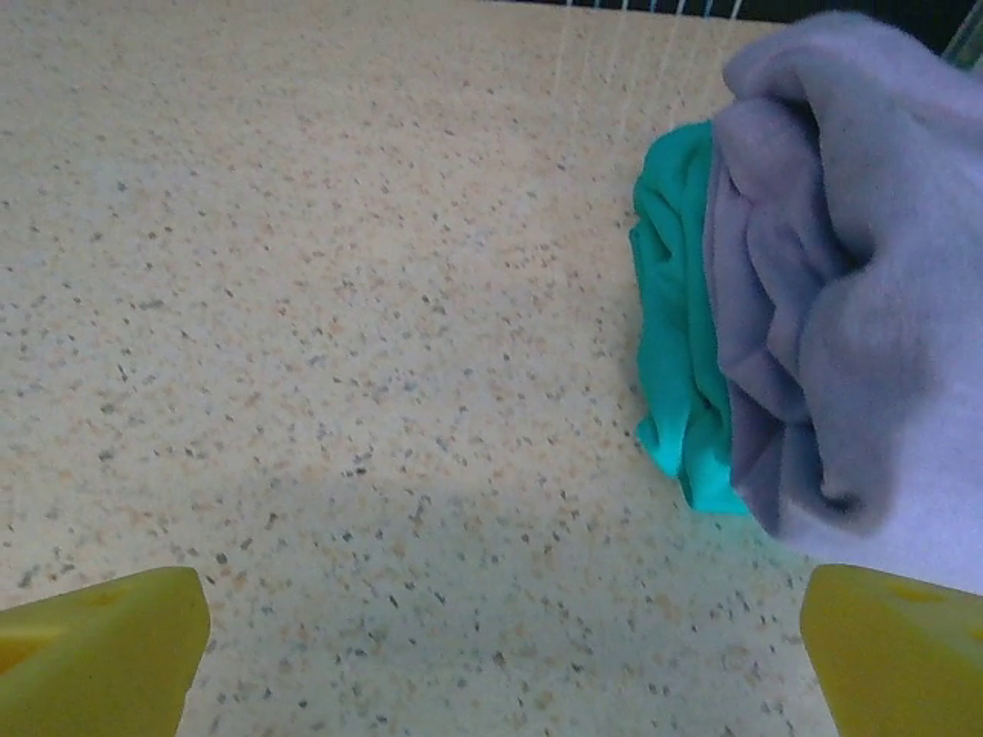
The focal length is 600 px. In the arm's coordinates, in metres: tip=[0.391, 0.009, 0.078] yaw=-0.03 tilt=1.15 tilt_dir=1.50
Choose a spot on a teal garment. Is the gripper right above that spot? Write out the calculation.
Teal garment: at (681, 355)
Where the gripper would land: (479, 692)
Gap right in the picture ≈ 0.056 m
Gap up in the picture ≈ 0.082 m
Picture right, in the arm's axes = (cos(yaw), sin(yaw)) = (cos(-0.03), sin(-0.03)) = (1.000, -0.030)
Picture up, in the arm's axes = (-sin(yaw), cos(yaw)) = (0.030, 1.000)
Move = gap right * picture right + gap up * picture up = 0.056 * (1.000, -0.030) + 0.082 * (0.030, 1.000) = (0.058, 0.080) m
Target = tip + move = (0.391, 0.009) + (0.058, 0.080) = (0.449, 0.089) m
Length of the move = sqrt(0.058^2 + 0.080^2) = 0.099 m
Lined up (within 0.02 m)? 0.099 >= 0.02, so no
